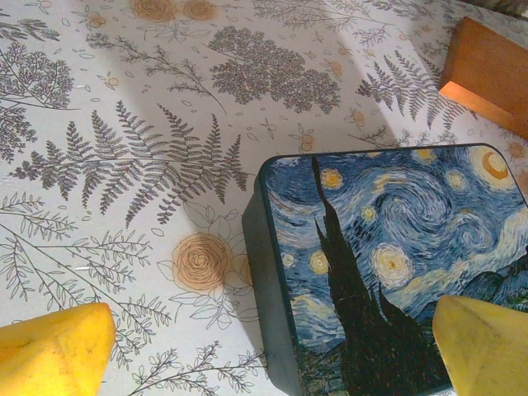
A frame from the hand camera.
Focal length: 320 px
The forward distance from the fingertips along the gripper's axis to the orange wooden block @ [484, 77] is 295 mm.
